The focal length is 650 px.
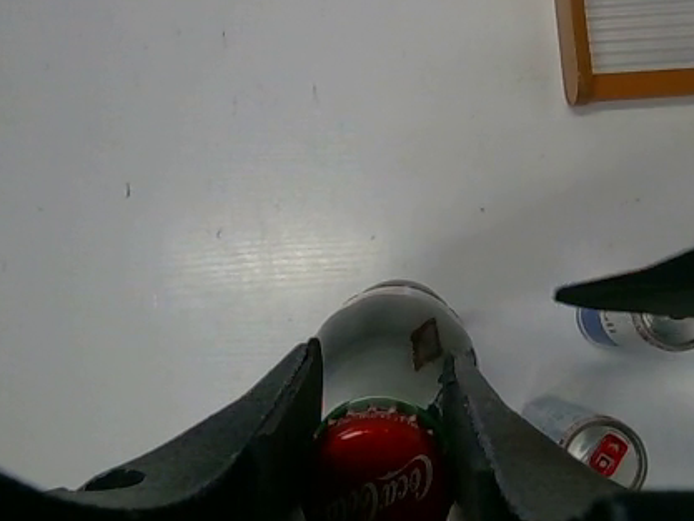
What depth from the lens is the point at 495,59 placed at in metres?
0.519

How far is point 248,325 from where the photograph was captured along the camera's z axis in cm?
51.1

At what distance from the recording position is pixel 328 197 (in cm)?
51.7

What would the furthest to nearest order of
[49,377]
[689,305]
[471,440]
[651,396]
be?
1. [49,377]
2. [651,396]
3. [689,305]
4. [471,440]

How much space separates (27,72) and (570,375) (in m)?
0.491

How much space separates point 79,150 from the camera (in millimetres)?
538

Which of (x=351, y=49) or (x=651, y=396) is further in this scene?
(x=351, y=49)

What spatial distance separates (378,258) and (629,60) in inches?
10.12

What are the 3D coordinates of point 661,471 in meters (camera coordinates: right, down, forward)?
(0.241, 0.162, 0.472)

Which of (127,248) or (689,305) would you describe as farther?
(127,248)

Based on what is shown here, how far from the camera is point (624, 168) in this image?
0.500 m

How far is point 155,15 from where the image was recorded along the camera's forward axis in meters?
0.546

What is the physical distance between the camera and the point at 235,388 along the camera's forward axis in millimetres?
506

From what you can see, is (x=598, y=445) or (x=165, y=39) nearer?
(x=598, y=445)

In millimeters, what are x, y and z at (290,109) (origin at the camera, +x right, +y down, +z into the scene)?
(-44, -120, 528)

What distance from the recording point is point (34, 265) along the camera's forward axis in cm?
53.0

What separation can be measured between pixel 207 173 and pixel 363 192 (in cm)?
12.4

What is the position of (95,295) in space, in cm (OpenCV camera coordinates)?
(-19.3, 2.8, 52.4)

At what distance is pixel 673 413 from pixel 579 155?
0.214m

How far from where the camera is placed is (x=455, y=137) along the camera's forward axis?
0.514m

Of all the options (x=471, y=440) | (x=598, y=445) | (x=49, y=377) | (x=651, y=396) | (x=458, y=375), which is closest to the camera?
(x=471, y=440)

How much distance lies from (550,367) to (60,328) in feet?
1.244

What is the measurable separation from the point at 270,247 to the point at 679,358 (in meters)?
0.330
